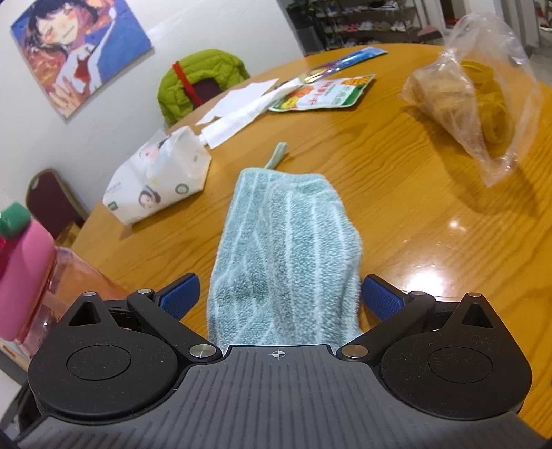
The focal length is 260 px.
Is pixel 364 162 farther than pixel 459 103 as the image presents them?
Yes

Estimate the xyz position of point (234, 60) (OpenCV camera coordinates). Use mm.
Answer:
(-262, -871, 1212)

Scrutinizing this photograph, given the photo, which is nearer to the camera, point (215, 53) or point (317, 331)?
point (317, 331)

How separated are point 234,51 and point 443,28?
2.064m

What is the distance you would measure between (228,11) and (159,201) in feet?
4.986

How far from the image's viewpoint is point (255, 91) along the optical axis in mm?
523

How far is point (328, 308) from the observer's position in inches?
4.33

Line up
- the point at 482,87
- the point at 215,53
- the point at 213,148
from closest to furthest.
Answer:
1. the point at 482,87
2. the point at 213,148
3. the point at 215,53

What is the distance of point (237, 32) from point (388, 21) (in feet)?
5.863

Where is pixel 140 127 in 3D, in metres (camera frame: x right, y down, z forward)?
(-0.861, -0.557, 1.322)

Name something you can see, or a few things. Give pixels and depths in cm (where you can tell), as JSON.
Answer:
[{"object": "teal cloth", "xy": [286, 249]}, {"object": "plastic bag", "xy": [473, 100], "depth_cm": 12.7}]

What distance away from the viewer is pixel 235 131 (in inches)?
16.15

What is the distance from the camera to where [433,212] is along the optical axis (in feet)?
0.557

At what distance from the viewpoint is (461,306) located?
71 mm

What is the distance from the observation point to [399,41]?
2015mm

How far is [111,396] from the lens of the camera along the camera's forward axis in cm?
3.3

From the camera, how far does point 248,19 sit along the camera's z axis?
1251 mm

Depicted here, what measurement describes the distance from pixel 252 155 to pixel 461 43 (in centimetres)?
27.7
